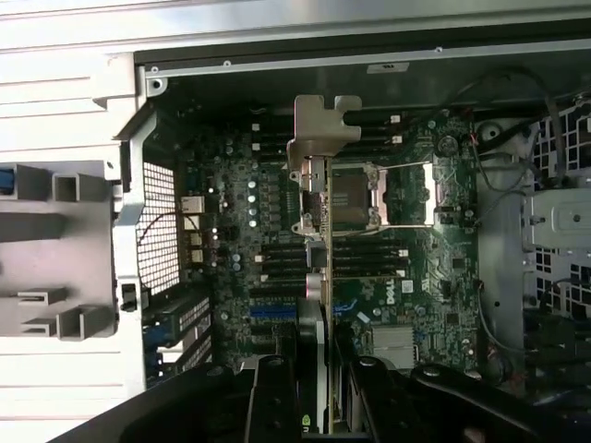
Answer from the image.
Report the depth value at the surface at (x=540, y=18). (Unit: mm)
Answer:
380 millimeters
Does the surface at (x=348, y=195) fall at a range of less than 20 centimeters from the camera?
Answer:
no
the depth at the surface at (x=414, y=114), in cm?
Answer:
37.3 centimeters
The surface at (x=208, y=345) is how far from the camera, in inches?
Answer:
14.9 inches
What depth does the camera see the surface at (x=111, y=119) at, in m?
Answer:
0.250 meters
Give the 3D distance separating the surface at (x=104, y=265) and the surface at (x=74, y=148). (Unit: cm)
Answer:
14.4 centimeters
